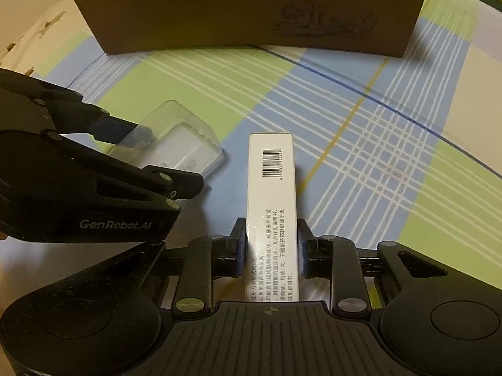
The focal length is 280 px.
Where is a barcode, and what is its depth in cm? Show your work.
Location: (272, 156)
Opposite edges: (272, 149), (272, 177)
Size in the image = 177 - 149 = 28 px
Actual size: about 1.5 cm
Distance from the camera = focal length * actual size / size in the image = 280 * 1.5 / 28 = 15.0 cm
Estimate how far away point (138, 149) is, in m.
0.190
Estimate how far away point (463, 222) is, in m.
0.168
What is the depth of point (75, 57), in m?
0.287
